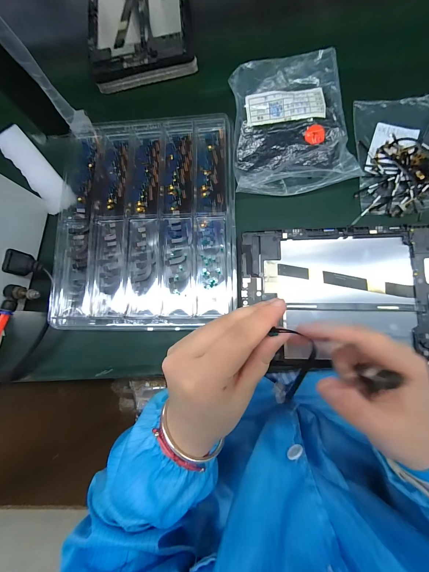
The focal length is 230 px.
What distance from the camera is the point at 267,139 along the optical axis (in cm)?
30.2

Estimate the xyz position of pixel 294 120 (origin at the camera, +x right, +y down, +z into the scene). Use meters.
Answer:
(0.101, -0.208, 0.295)

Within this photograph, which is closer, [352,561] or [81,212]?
[352,561]

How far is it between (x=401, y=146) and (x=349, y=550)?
0.408 metres

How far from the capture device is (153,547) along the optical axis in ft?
0.709

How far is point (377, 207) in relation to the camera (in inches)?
11.21

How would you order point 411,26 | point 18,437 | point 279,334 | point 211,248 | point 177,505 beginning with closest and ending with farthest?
point 279,334 → point 177,505 → point 211,248 → point 411,26 → point 18,437

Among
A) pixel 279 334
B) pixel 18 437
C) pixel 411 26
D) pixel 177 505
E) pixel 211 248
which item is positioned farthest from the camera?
pixel 18 437

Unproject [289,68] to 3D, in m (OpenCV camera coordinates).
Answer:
(0.098, -0.287, 0.310)

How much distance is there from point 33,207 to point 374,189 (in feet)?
1.455

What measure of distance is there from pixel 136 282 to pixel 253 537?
0.865ft

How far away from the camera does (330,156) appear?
0.929 ft

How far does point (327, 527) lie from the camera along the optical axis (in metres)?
0.187

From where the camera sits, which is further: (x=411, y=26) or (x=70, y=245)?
(x=411, y=26)

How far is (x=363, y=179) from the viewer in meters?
0.292

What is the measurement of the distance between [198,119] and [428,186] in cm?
29.3

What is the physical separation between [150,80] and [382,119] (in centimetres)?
33.1

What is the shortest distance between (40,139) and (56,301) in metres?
0.258

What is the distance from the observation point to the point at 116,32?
1.166 ft

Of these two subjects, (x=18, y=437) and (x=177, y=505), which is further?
(x=18, y=437)

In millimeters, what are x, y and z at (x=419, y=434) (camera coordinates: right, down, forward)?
(136, 98, 155)

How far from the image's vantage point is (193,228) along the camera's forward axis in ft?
0.950

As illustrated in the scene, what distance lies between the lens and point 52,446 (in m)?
0.599
